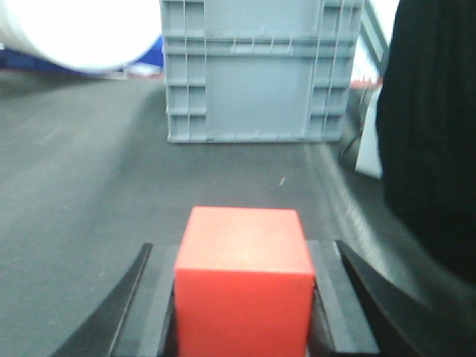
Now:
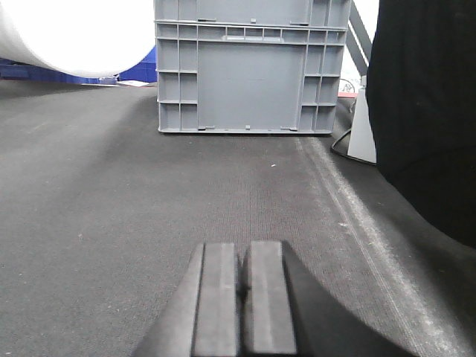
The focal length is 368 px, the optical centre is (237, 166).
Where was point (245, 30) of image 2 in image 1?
[253, 43]
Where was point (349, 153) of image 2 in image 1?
[357, 168]
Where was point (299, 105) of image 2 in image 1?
[308, 114]
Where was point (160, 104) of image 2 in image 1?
[169, 116]
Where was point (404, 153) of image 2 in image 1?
[412, 203]
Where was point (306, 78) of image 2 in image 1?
[315, 89]
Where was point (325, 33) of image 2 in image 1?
[335, 44]
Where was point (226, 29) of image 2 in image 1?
[234, 43]
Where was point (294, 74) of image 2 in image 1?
[303, 83]
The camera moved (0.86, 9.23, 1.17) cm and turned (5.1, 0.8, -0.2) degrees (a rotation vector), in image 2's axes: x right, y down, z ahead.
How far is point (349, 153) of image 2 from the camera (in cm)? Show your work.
Match in image 1: (357, 168)
Lens distortion: small
Corrected for the turn = (357, 168) rotated by (-5.1, -0.8, 0.2) degrees = (352, 201)
Shift in y = 201 − 153 = 48 px
Pixels from centre = 201 − 166 = 35 px
Depth = (focal length × move down − pixels from centre × move ahead) / shift = (368 × 9.23 − 35 × 1.17) / 48 = (3396.64 − 40.95) / 48 = 3355.69 / 48 = 69.9 cm
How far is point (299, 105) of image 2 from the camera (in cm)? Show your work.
Match in image 1: (308, 114)
Lens distortion: small
Corrected for the turn = (308, 114) rotated by (-5.1, -0.8, 0.2) degrees = (302, 147)
Shift in y = 147 − 105 = 42 px
Pixels from centre = 147 − 166 = -19 px
Depth = (focal length × move down − pixels from centre × move ahead) / shift = (368 × 9.23 − (-19) × 1.17) / 42 = (3396.64 − (-22.23)) / 42 = 3418.87 / 42 = 81.4 cm
